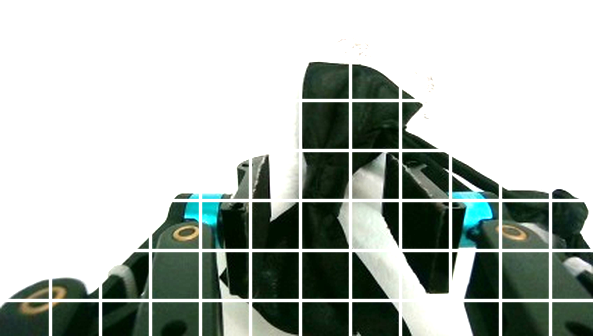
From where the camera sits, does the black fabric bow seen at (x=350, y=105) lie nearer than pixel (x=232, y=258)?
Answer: no
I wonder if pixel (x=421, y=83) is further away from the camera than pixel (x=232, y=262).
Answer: yes
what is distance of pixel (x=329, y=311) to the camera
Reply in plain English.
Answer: The distance from the camera to pixel (x=329, y=311) comes out to 88 mm.
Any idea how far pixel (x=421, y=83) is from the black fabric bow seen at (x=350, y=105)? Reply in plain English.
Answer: The black fabric bow seen at (x=350, y=105) lies at a distance from pixel (x=421, y=83) of about 48 mm.
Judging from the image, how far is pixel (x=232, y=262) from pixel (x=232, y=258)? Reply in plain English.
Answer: The segment joining pixel (x=232, y=262) and pixel (x=232, y=258) has a length of 1 mm.
